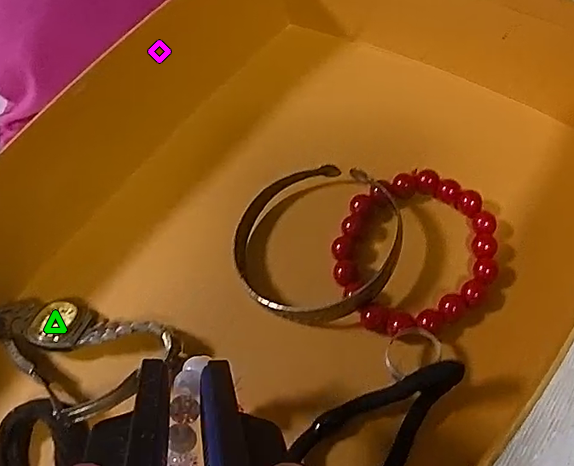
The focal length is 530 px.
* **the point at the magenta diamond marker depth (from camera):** 21.9 cm
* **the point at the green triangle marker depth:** 19.1 cm
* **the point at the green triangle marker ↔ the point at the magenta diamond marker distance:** 12.6 cm
